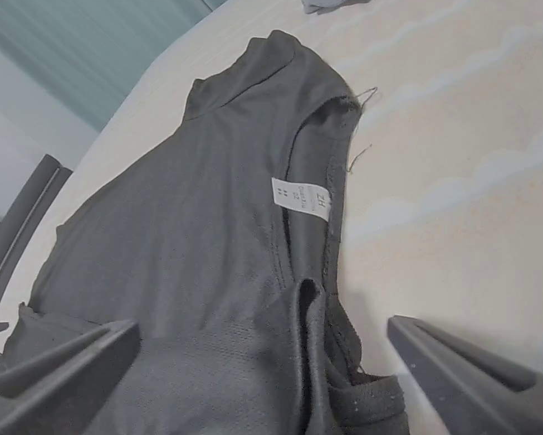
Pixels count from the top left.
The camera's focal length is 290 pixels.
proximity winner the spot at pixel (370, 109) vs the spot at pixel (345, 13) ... The spot at pixel (370, 109).
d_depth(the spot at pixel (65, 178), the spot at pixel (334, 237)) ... 1.906 m.
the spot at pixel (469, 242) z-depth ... 0.108 m.
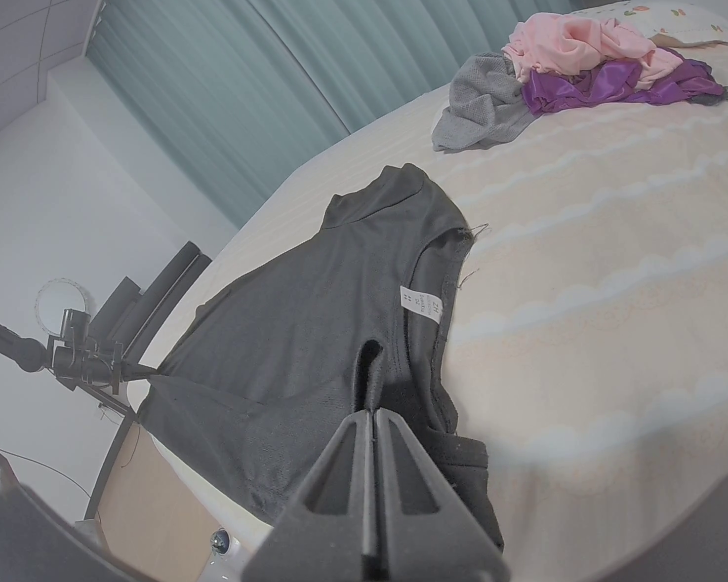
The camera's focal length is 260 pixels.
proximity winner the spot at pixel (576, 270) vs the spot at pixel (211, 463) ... The spot at pixel (576, 270).
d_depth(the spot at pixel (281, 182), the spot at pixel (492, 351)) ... 1.826 m.
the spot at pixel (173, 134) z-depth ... 1.764 m.
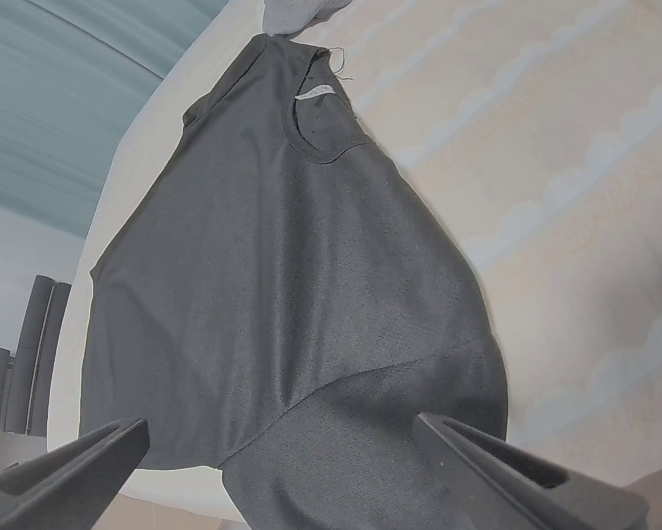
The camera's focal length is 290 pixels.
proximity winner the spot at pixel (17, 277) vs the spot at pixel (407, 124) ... The spot at pixel (407, 124).
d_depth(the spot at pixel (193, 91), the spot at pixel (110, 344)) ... 0.199 m.
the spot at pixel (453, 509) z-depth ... 0.101 m.
